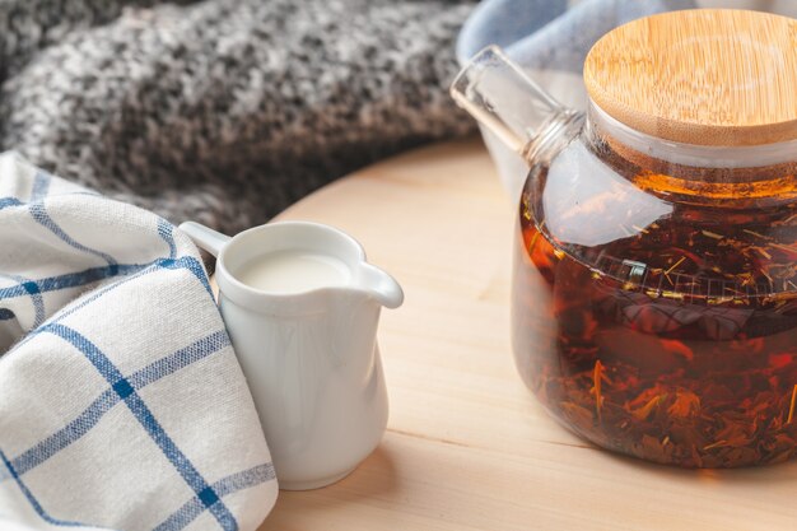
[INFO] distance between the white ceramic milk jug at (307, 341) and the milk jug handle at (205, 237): 0.059 m.
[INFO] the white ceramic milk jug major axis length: 0.087 m.
